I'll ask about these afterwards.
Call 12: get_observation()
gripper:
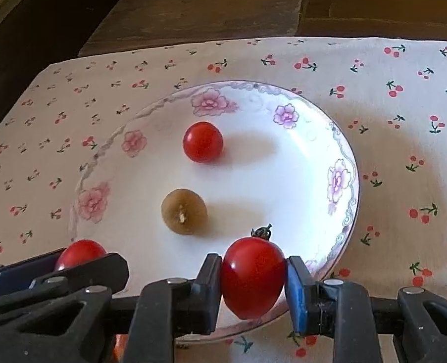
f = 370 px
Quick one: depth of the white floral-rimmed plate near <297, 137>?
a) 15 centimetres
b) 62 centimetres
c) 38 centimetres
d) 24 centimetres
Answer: d)
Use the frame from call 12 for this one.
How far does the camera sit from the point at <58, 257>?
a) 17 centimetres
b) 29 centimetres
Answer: a)
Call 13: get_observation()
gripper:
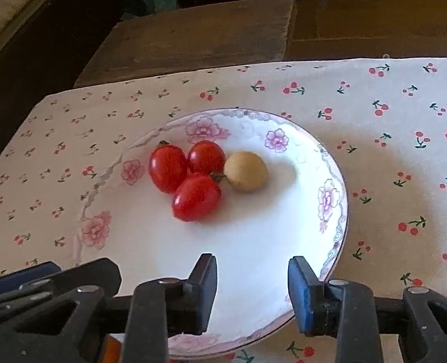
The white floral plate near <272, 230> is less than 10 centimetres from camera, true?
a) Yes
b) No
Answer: b)
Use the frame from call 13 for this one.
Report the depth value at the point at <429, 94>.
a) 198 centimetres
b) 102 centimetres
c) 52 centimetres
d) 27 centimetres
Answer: d)
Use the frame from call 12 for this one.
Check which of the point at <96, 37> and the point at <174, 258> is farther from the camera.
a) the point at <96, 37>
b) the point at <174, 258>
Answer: a)
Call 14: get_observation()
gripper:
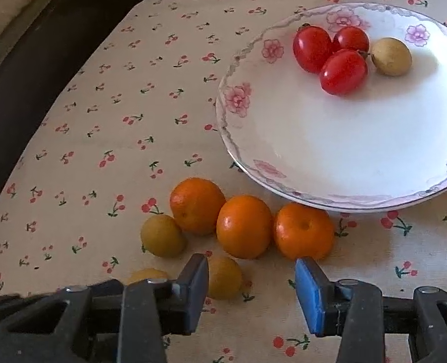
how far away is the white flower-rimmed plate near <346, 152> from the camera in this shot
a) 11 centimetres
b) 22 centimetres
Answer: b)
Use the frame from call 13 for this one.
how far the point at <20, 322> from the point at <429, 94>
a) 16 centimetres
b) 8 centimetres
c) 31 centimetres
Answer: c)
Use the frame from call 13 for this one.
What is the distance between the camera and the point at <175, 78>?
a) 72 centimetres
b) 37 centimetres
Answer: b)
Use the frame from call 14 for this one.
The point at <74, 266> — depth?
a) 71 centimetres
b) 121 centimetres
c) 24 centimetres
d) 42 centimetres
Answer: c)
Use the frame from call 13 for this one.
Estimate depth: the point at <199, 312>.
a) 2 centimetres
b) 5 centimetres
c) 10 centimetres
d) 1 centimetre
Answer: c)
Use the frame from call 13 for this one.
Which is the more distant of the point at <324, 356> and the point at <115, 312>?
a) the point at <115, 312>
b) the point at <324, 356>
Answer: b)
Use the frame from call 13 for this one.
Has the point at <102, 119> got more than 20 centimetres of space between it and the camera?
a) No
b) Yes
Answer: b)
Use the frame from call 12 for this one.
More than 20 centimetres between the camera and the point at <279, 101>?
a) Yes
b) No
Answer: a)
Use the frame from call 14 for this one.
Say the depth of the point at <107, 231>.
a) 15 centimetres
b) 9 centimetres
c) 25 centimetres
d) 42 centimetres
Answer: c)
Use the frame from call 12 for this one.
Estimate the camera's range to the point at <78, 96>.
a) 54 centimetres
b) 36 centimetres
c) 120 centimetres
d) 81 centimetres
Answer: b)
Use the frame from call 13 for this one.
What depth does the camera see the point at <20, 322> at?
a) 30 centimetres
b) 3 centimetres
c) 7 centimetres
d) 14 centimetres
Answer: c)
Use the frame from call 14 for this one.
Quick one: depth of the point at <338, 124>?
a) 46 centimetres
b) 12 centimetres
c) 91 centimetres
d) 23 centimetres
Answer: d)
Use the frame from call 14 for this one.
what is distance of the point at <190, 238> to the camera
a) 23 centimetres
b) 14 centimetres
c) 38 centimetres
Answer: a)
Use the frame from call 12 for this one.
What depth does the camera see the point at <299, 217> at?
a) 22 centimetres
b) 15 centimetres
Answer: a)
